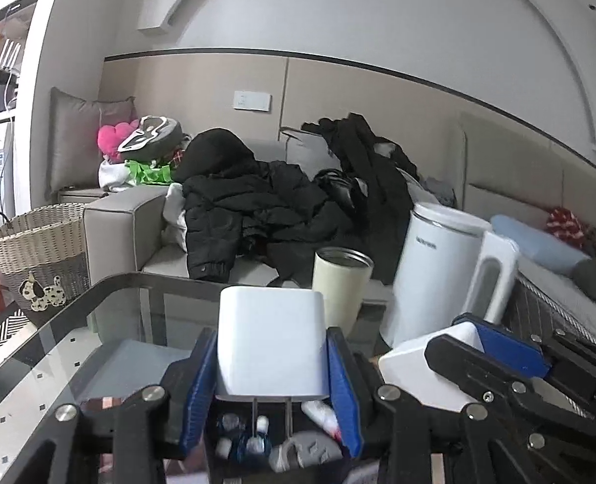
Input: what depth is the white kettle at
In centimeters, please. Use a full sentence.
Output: Relative to the camera, the white kettle sits at a depth of 38.2 centimetres.
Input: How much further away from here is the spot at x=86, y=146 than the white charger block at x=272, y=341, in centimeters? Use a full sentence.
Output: Measured from the camera, the spot at x=86, y=146 sits behind the white charger block at x=272, y=341 by 95.5 centimetres.
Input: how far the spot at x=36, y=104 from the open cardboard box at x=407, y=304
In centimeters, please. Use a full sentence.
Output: I can't find the open cardboard box in this picture.
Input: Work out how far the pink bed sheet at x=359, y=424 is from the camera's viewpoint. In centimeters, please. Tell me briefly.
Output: I can't spot any pink bed sheet.
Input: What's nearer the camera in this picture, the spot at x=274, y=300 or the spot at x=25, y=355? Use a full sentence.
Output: The nearer to the camera, of the spot at x=274, y=300 and the spot at x=25, y=355, is the spot at x=274, y=300.
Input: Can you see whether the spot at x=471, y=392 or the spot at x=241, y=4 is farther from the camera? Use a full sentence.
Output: Depth comparison of the spot at x=471, y=392 and the spot at x=241, y=4: the farther is the spot at x=241, y=4.
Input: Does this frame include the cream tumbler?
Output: Yes
